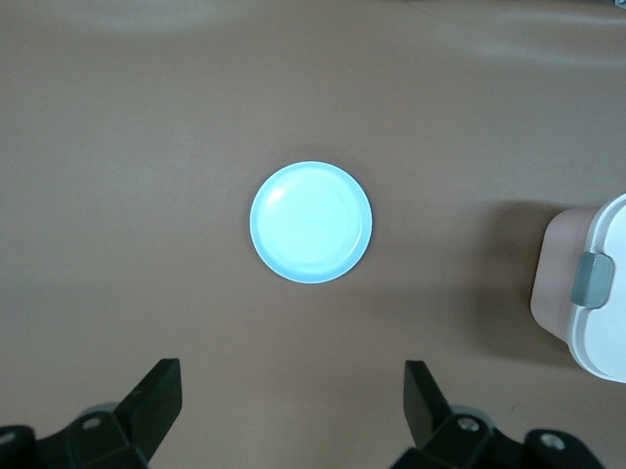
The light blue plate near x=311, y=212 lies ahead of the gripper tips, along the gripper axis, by 0.433 metres.
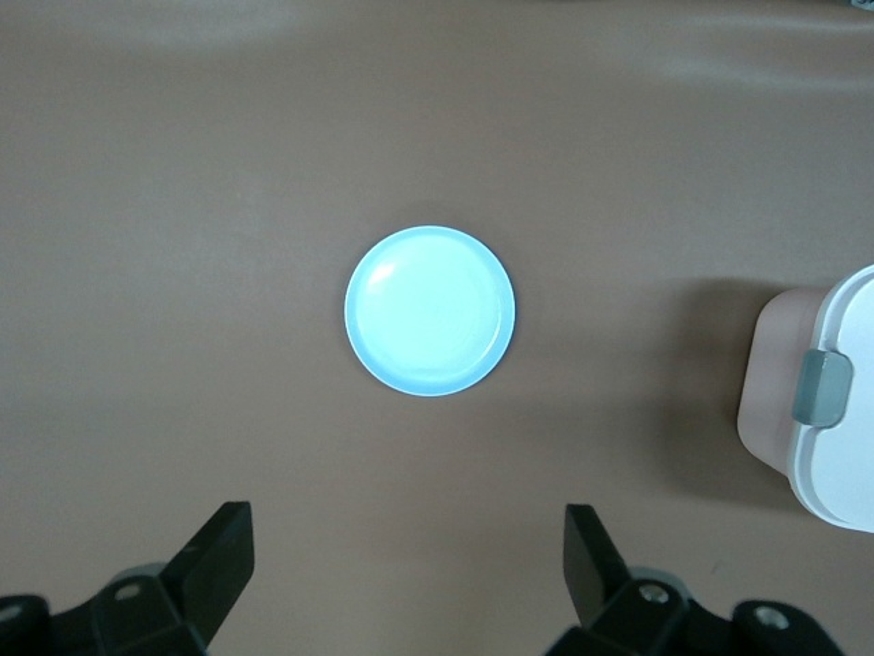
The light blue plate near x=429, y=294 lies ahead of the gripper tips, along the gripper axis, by 0.433 metres.
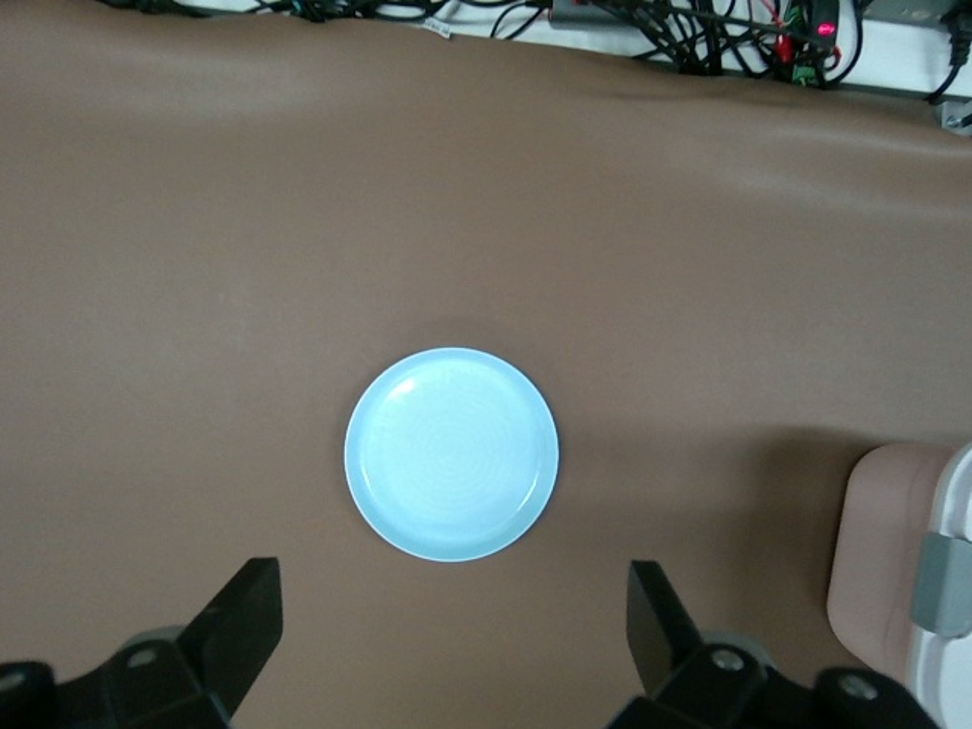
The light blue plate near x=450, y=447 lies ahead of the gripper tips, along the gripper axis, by 0.359 metres.
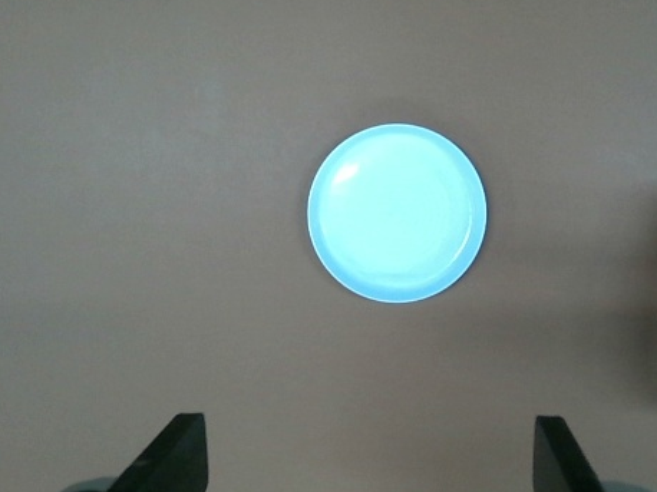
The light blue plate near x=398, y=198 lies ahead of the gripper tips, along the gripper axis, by 0.433 metres.
